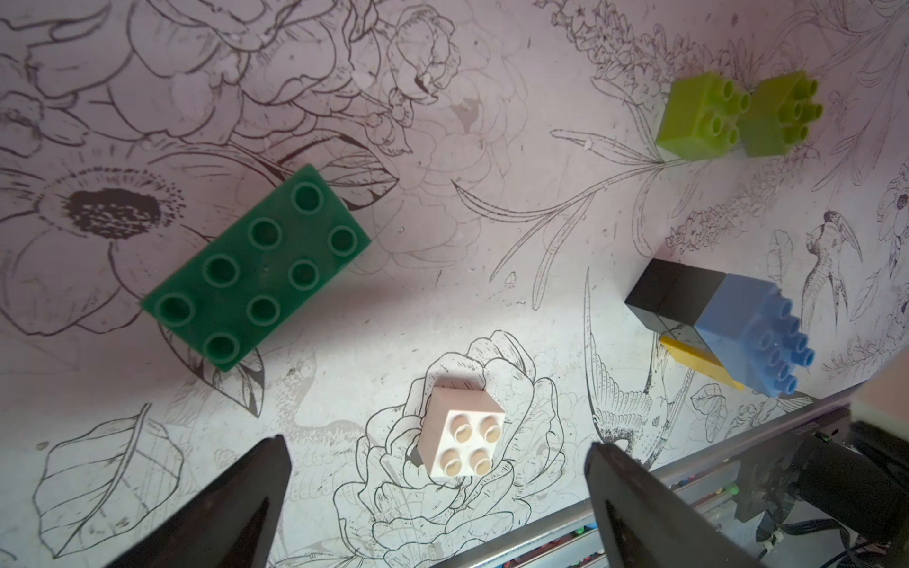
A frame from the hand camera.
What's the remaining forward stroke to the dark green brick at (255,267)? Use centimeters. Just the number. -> 2.7
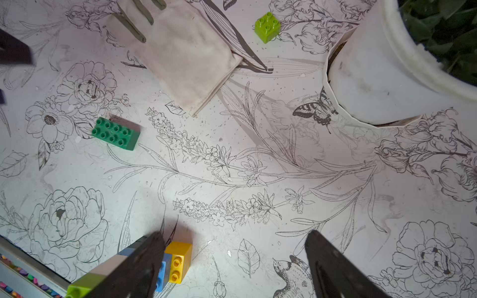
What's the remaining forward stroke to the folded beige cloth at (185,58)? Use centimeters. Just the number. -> 26.4
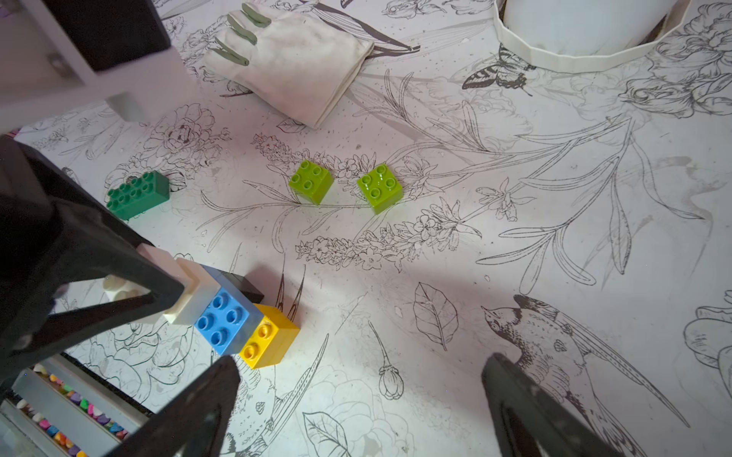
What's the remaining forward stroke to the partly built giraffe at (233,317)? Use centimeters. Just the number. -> 7.1
